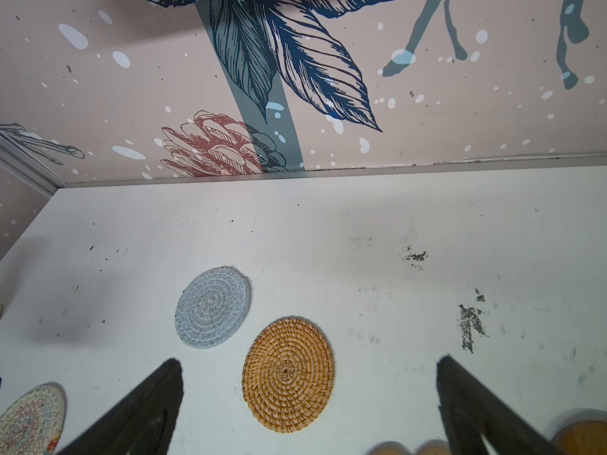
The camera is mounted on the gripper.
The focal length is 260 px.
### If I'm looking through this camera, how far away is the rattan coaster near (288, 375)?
Around 11.5 inches

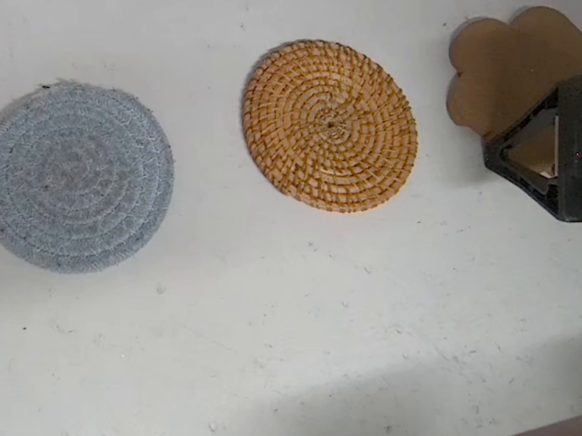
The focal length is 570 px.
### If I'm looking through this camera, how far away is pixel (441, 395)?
Around 13.3 inches

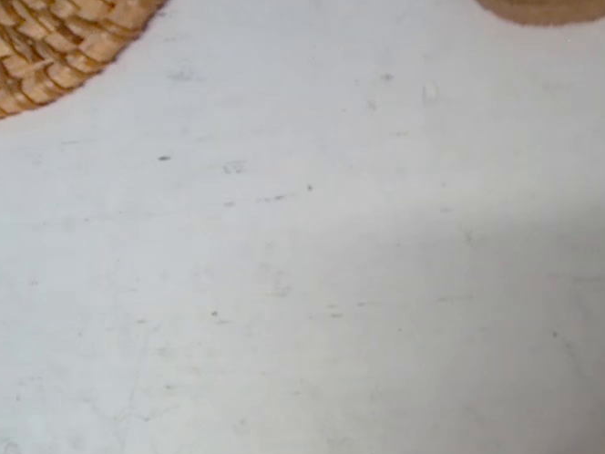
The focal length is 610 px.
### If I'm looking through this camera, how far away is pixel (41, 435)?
Around 5.2 inches

